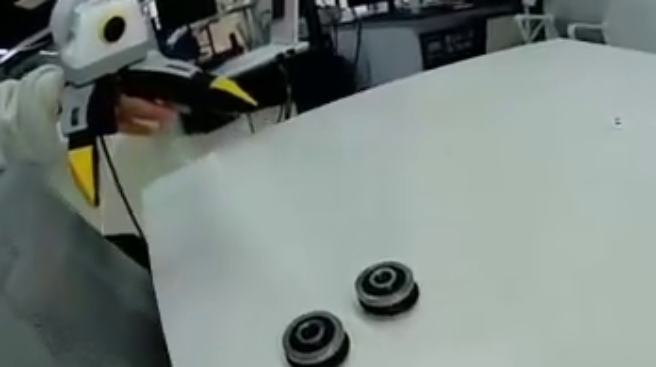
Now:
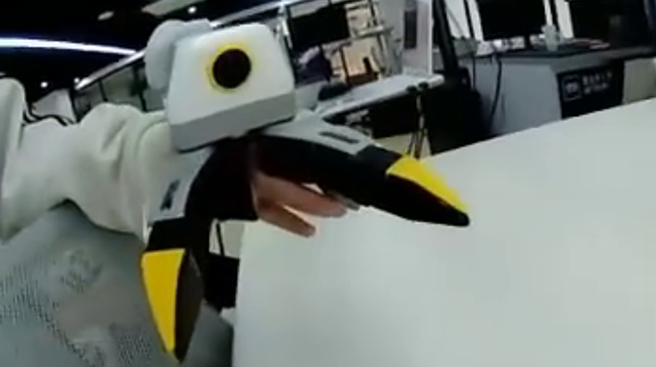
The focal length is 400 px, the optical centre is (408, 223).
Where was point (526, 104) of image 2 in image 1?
[389, 64]
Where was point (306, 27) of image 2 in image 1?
[173, 7]
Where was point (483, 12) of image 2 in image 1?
out of view
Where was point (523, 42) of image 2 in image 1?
[387, 6]
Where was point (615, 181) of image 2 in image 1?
[460, 117]
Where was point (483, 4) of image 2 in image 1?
out of view
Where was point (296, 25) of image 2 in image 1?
[164, 5]
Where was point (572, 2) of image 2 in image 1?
out of view
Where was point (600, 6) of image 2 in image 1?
out of view
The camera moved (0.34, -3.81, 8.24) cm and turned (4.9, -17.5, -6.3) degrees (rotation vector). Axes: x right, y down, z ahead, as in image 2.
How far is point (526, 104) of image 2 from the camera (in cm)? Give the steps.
Match in image 1: (389, 64)
Lens distortion: too large to triangulate
Estimated depth ≈ 222.9 cm
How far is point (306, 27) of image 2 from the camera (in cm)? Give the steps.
Match in image 1: (173, 7)
Lens distortion: too large to triangulate
Estimated depth ≈ 315.8 cm
